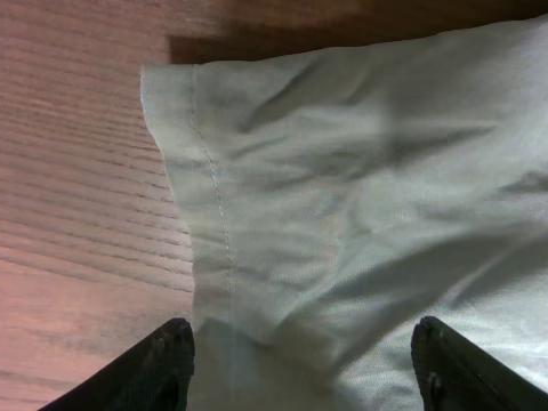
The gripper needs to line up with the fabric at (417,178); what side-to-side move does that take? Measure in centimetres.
4.6 centimetres right
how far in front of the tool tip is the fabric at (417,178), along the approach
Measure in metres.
0.069 metres
